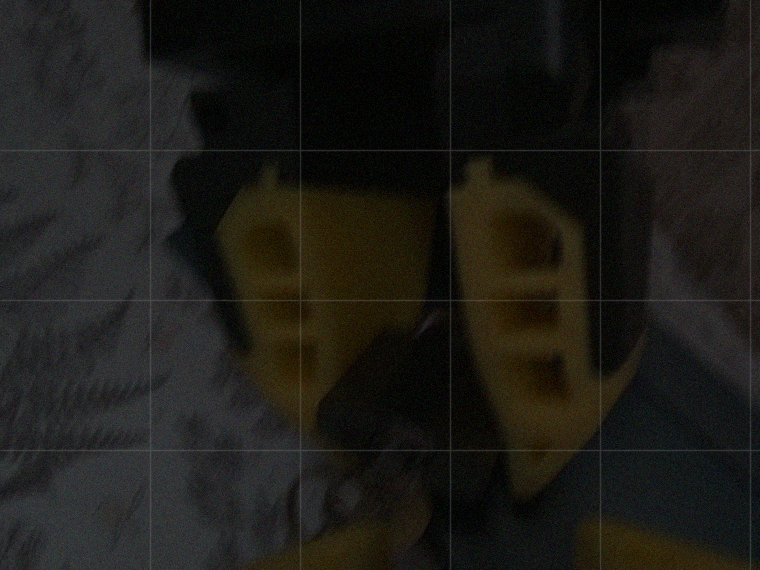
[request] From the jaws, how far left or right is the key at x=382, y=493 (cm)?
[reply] 1.7 to the left
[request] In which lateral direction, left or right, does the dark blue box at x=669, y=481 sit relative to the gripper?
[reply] right
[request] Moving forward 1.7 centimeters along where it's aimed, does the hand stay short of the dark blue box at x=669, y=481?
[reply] yes
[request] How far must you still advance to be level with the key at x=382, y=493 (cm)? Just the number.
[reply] 1.9
